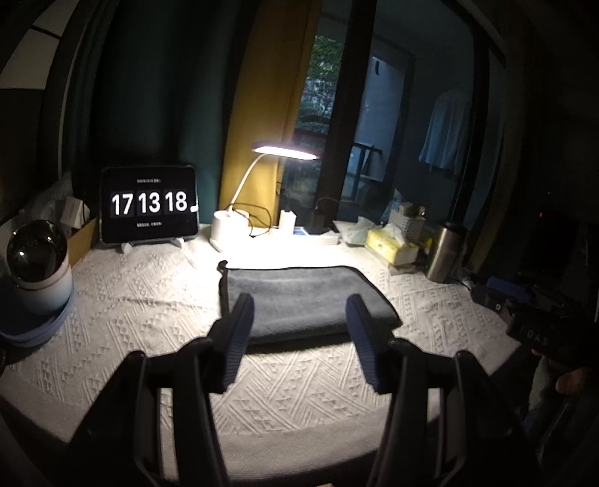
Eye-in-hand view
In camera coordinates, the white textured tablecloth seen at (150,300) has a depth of 0.31 metres.
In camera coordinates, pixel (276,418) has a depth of 0.20 metres.
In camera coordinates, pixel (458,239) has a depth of 0.49 metres.
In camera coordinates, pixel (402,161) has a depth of 2.24 metres.
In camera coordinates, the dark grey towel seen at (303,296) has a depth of 0.41 metres.
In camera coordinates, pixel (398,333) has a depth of 0.36 metres.
